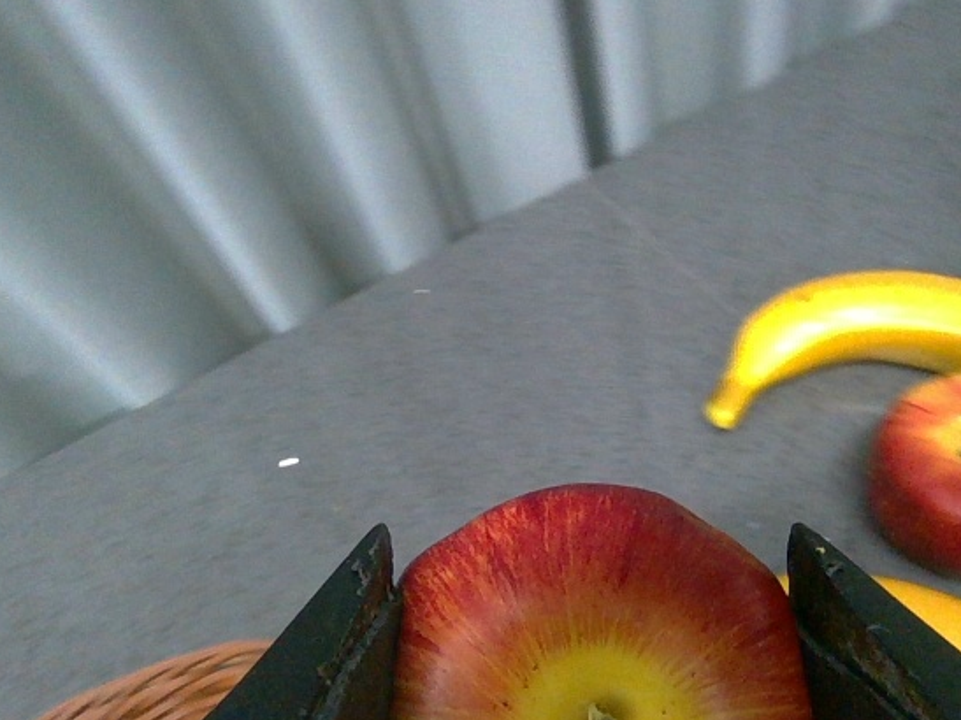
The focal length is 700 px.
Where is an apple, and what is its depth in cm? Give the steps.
Location: (598, 647)
Opposite edges: (399, 642), (796, 642)
Apparent span = 796 - 399 = 397 px
Actual span ≈ 4.9 cm
Depth = focal length · actual span / apparent span = 700 · 4.9 / 397 = 8.6 cm
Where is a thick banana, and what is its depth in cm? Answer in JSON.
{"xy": [933, 322], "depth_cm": 30.0}
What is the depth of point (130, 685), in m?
0.237
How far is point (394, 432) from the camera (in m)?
0.372
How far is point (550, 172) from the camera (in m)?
0.470
